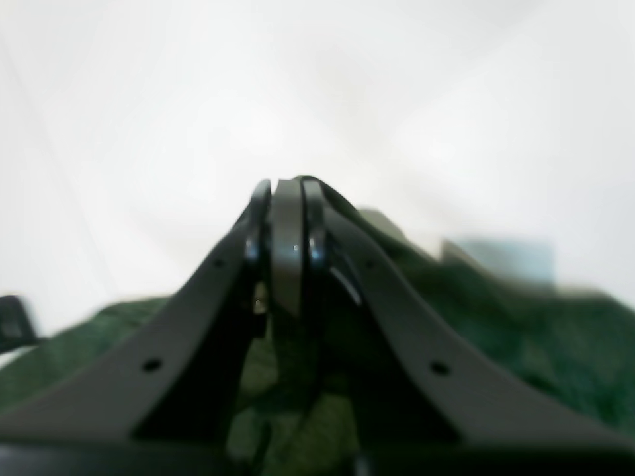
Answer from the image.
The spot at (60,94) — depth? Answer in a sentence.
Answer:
I'd estimate 210mm.
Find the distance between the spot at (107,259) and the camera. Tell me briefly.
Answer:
205mm from the camera.
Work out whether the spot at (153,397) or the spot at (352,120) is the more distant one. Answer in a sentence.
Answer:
The spot at (352,120) is more distant.
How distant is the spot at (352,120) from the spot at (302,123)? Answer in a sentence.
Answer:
I get 24mm.
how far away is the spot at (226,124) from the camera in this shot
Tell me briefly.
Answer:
Roughly 188mm.
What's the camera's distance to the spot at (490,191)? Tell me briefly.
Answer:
About 163mm.
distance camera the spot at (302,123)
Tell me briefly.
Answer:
180mm or so.
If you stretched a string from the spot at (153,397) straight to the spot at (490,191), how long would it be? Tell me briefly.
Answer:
Best guess: 155mm.
